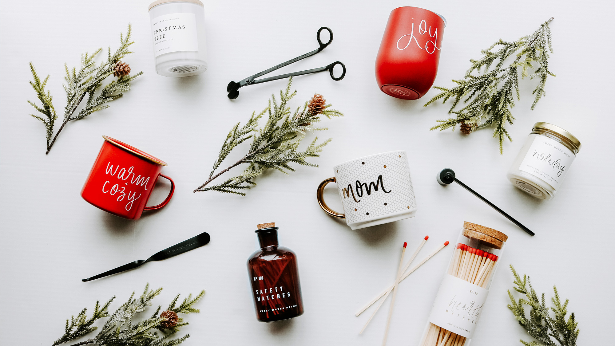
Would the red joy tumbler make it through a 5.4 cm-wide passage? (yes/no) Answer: No
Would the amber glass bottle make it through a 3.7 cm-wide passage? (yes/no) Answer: No
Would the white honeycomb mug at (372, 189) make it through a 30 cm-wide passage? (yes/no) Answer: Yes
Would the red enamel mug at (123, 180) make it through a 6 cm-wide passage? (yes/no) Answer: No
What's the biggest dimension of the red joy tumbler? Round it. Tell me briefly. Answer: About 13 cm.
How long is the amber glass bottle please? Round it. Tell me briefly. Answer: close to 13 cm
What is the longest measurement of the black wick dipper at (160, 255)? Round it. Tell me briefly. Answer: Roughly 20 cm.
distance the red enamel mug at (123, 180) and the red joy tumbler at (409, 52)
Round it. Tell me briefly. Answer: Just about 42 cm.
